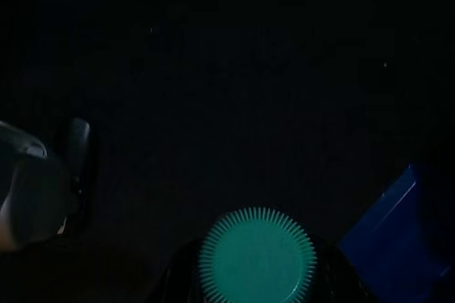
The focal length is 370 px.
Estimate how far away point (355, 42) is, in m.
0.610
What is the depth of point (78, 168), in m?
0.587
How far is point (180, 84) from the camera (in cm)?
58.7
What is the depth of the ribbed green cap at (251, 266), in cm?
8.5
